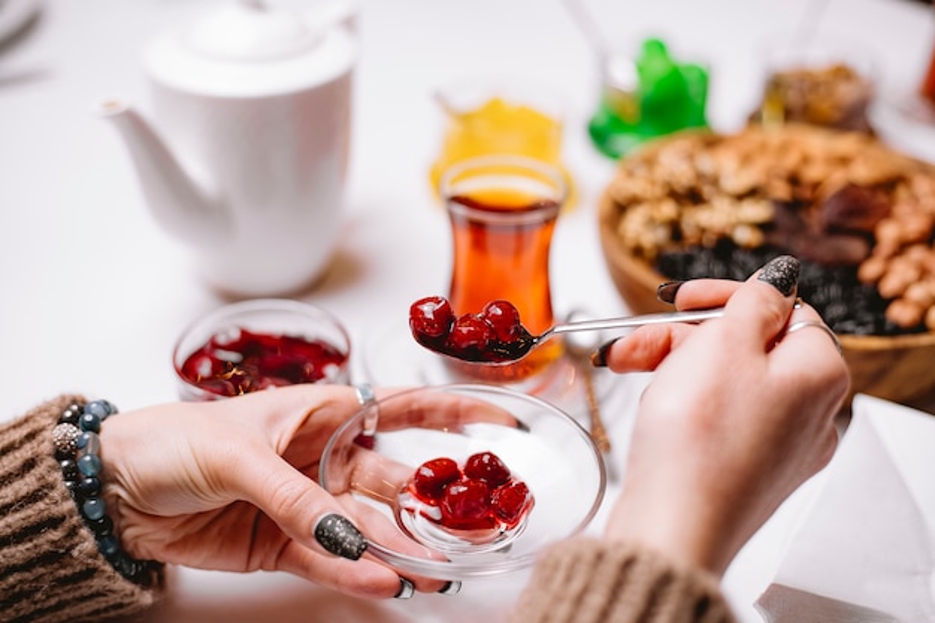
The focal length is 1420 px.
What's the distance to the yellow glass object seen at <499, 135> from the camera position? approximately 0.714 metres
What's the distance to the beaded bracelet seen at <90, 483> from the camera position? approximately 0.473 metres
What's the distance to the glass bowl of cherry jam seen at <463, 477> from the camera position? approximately 0.500 metres
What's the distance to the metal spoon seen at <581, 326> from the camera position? approximately 0.467 metres
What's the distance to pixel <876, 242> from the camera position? approximately 0.643 metres
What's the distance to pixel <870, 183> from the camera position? approximately 0.668 metres
